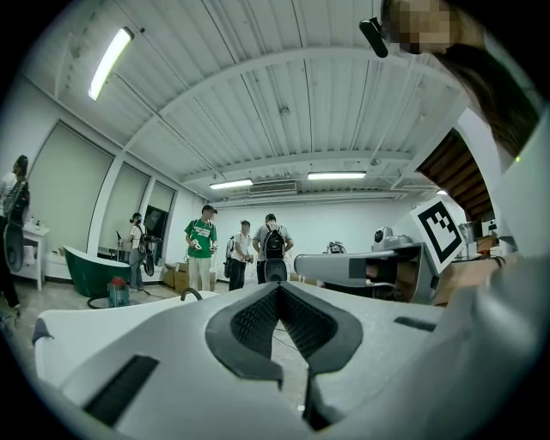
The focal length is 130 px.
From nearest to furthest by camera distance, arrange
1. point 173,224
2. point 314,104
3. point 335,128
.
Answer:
point 314,104
point 335,128
point 173,224

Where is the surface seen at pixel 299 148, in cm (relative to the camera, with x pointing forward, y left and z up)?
(226.9, -45.4, 134.1)

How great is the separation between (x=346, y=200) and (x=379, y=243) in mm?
3943

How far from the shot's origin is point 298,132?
1920mm

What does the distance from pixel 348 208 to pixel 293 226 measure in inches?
67.89

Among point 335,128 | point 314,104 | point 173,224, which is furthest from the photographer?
point 173,224

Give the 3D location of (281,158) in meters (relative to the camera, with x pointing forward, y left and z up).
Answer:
(2.464, -0.117, 1.209)

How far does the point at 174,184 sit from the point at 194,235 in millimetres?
2258

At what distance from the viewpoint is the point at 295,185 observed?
3.203 m

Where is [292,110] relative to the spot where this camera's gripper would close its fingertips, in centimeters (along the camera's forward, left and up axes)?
(141.8, -23.5, 160.0)

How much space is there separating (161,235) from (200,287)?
6.768ft

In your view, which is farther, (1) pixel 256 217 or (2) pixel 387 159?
(1) pixel 256 217

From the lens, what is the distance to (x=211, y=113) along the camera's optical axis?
4.977ft

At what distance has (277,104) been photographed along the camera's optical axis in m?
1.446

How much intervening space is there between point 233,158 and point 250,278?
9.849 ft

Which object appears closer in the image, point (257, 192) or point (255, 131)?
point (255, 131)

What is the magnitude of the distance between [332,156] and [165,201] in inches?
167.74

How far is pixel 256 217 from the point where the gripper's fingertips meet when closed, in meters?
4.034

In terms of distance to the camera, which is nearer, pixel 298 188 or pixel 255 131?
pixel 255 131

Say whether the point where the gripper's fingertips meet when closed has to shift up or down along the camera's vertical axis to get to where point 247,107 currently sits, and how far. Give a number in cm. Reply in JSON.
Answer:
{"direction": "up", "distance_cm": 163.1}

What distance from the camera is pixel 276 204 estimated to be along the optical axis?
4.049 m

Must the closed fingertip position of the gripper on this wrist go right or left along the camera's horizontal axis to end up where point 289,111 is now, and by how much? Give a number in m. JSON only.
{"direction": "right", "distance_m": 0.183}

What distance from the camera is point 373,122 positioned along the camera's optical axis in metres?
1.457

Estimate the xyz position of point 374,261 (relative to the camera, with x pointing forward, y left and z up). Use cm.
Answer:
(10.6, -9.6, -4.2)

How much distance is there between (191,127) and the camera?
5.642 feet

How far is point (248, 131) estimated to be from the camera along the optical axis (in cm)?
192.6

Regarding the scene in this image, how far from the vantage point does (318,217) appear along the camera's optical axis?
367.8 centimetres
